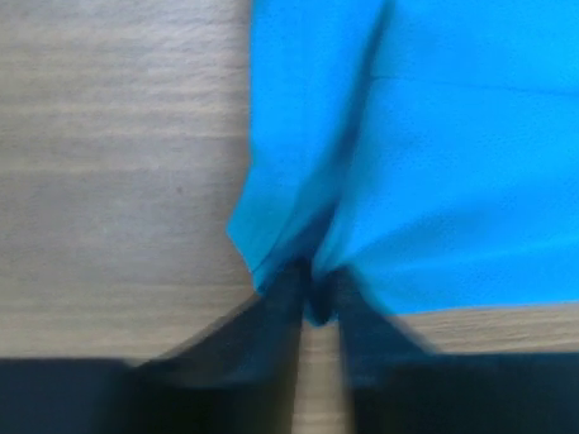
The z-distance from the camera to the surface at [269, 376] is 82 millimetres.
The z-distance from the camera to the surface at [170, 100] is 136 millimetres.
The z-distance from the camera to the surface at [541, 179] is 135 millimetres.
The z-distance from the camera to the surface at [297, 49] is 128 millimetres.
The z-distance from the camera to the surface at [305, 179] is 139 millimetres.
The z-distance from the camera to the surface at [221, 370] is 72 millimetres.
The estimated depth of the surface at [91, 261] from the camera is 154 millimetres.
